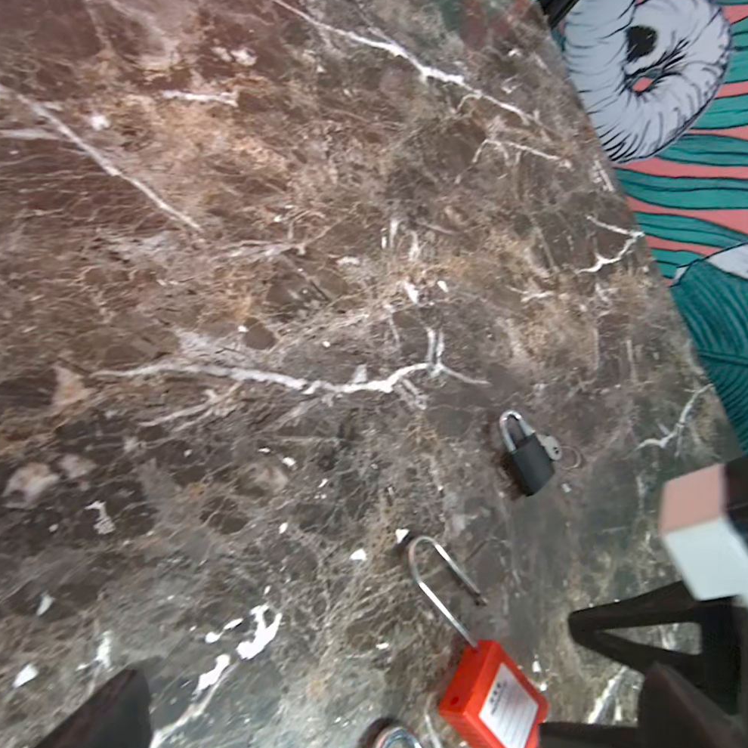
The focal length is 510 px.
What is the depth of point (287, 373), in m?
0.256
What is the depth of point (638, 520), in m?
0.396
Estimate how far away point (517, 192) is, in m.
0.444
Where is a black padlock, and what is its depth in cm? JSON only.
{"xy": [532, 463], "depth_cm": 32.6}
